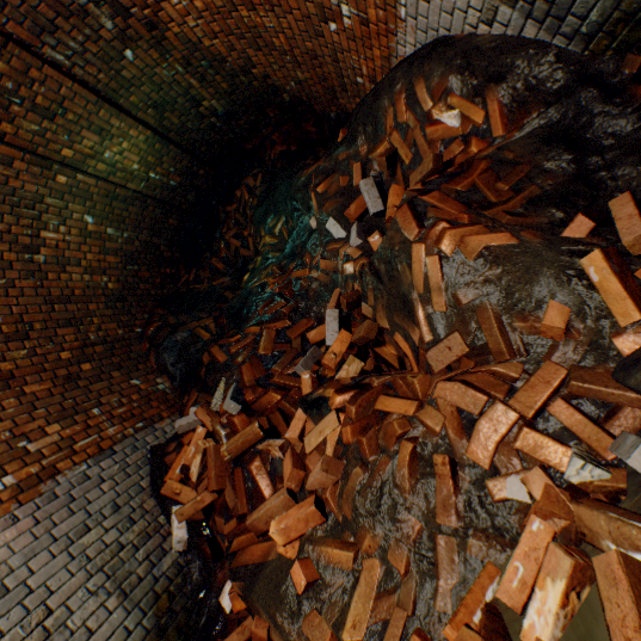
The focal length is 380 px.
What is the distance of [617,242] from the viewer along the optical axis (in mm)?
1614

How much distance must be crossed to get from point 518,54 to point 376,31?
1450 millimetres

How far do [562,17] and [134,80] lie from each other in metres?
4.18

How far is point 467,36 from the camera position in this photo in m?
2.46

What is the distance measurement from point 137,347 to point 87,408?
1387mm

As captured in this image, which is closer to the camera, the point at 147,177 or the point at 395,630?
the point at 395,630

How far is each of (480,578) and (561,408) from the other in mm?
759

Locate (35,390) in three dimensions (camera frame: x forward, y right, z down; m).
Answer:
(3.76, -2.70, 0.66)

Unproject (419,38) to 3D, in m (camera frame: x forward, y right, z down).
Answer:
(2.84, 0.77, -2.20)

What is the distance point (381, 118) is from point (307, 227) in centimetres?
149

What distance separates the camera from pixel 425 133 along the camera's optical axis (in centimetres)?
286

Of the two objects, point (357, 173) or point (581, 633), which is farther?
point (357, 173)

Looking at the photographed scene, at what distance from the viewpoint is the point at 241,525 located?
8.48 ft

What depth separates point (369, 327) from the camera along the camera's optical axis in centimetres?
263

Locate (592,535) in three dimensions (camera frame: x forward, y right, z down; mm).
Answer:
(1235, 877, 687)

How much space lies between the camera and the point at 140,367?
16.8 feet

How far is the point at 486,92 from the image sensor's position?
238 cm

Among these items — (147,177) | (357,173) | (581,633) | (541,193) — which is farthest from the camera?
(147,177)

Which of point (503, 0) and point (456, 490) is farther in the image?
point (503, 0)

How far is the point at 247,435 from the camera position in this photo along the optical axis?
274 centimetres

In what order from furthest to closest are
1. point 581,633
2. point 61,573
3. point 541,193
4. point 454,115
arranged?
point 61,573 > point 454,115 > point 541,193 > point 581,633

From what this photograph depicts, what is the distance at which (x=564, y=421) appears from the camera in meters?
1.57

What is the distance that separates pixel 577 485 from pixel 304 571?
1320mm
